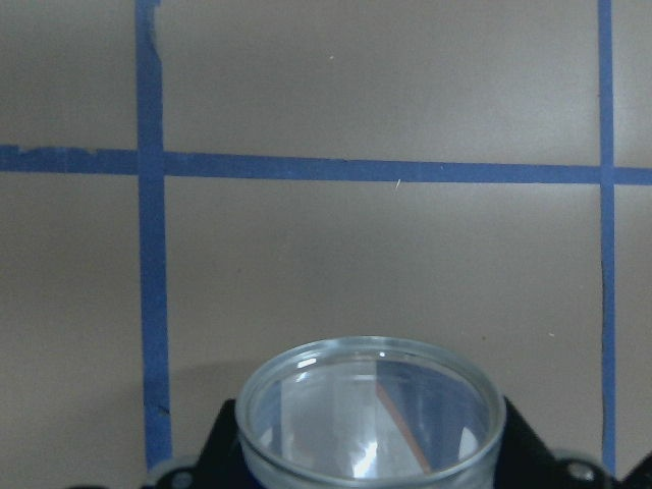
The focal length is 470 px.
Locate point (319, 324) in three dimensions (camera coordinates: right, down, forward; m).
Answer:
(-0.004, 0.035, 0.214)

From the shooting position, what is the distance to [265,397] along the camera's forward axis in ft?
0.58

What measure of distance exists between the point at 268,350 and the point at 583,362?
17.9 centimetres

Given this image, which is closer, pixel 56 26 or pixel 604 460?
pixel 56 26

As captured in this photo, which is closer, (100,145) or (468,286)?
(100,145)

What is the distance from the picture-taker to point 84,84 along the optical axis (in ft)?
0.60

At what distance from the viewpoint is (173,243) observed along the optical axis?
0.19m

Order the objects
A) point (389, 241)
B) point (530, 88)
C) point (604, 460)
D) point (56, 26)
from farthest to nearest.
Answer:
point (604, 460)
point (530, 88)
point (389, 241)
point (56, 26)

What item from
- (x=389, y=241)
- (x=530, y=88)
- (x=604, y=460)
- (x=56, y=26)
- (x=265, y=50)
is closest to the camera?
(x=56, y=26)

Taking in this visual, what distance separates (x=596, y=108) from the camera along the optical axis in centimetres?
26.4

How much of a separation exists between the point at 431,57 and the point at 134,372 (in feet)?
0.64

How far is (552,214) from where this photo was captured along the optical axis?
0.839 ft

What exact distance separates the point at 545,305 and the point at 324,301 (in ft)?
0.41

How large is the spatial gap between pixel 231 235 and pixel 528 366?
0.17 meters

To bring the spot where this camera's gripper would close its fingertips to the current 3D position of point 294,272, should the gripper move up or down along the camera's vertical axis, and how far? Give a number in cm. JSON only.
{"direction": "up", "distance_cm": 4.6}

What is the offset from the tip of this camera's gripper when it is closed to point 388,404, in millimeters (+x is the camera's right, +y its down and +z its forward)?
(12, 5, 28)

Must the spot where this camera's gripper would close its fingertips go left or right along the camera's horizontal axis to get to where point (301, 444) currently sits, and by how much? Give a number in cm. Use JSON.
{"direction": "left", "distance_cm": 2.2}

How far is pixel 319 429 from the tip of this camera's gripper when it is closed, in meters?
0.03

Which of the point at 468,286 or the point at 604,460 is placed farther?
the point at 604,460

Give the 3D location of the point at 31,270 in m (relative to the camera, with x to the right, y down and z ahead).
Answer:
(-0.112, 0.009, 0.178)

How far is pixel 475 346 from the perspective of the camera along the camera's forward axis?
242 mm

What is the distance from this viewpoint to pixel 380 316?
0.736ft

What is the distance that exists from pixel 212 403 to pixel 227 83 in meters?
0.14

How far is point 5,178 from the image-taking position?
0.573 feet

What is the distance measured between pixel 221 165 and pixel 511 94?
0.15m

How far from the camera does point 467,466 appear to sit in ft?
0.45

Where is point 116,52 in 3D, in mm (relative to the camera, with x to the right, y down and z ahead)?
(-83, -77, 186)
